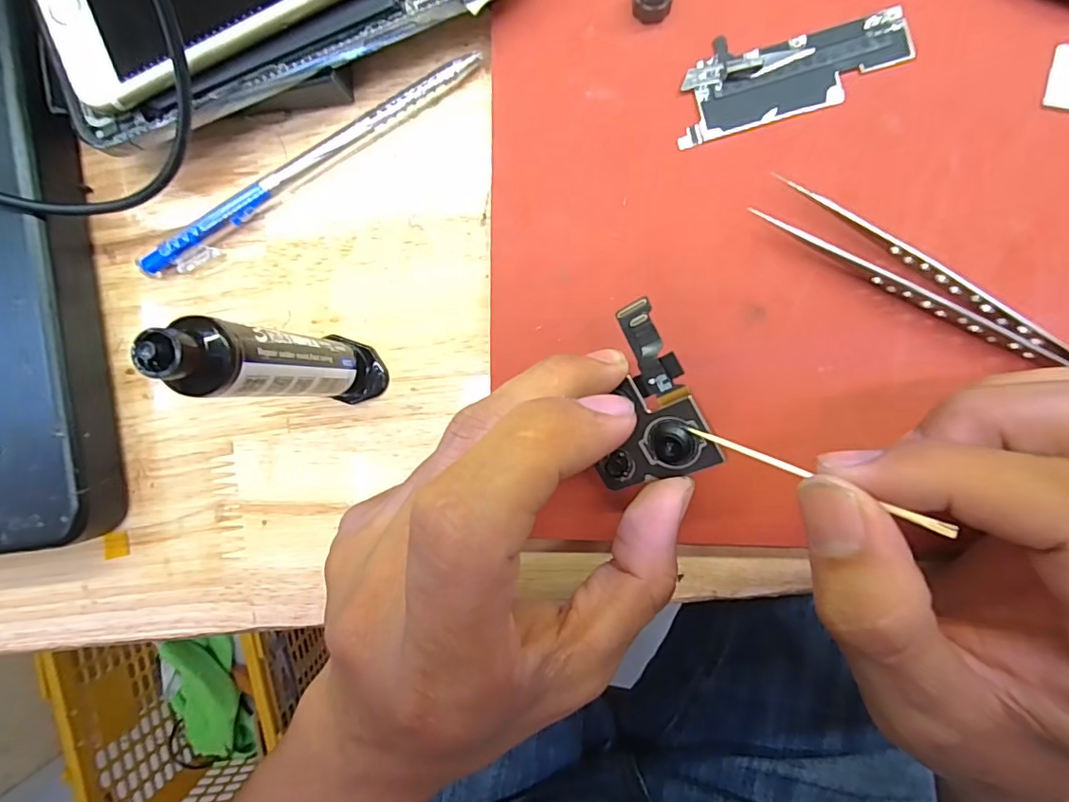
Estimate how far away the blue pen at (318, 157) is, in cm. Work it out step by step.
Edge pixels: (142, 272), (480, 53)
True size across the view ≈ 14.0 cm
Apparent size = √((480 − 142)² + (272 − 53)²) = 403 px
Focal length ≈ 540 px
Distance = focal length × true size / apparent size = 540 × 14.0 / 403 = 18.8 cm
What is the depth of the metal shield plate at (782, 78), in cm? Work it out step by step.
Edge pixels: (680, 91), (908, 24)
True size across the view ≈ 7.5 cm
Apparent size = √((908 − 680)² + (91 − 24)²) = 238 px
Distance = focal length × true size / apparent size = 540 × 7.5 / 238 = 17.0 cm
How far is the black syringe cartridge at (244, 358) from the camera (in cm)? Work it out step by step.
Edge pixels: (131, 357), (386, 366)
True size across the view ≈ 7.0 cm
Apparent size = √((386 − 131)² + (366 − 357)²) = 255 px
Distance = focal length × true size / apparent size = 540 × 7.0 / 255 = 14.8 cm
